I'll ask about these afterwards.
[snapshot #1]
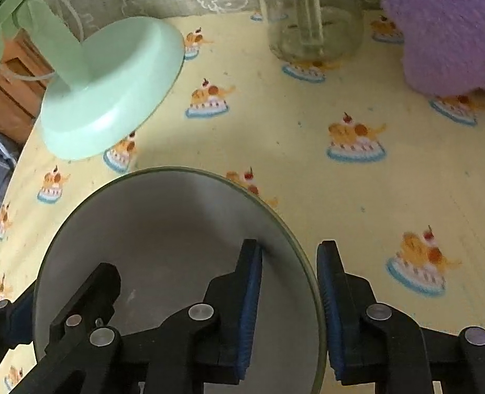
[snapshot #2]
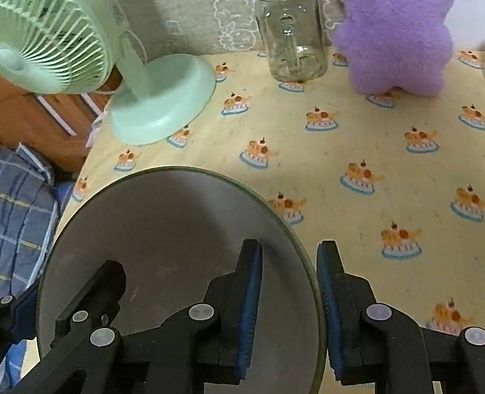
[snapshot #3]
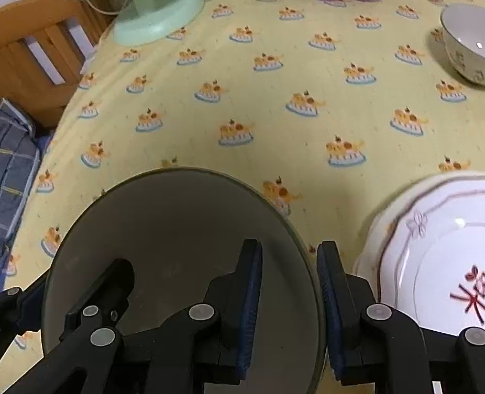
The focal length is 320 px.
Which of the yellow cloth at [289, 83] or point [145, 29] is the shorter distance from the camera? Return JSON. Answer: {"value": "yellow cloth at [289, 83]"}
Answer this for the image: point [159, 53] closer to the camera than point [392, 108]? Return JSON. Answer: {"value": false}
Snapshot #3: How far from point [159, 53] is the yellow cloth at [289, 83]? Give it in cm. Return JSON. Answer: {"value_cm": 21.4}
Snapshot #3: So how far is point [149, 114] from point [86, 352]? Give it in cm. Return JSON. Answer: {"value_cm": 35.3}
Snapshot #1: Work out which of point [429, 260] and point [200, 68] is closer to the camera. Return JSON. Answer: {"value": "point [429, 260]"}
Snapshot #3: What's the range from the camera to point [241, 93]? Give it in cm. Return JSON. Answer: {"value_cm": 36.4}
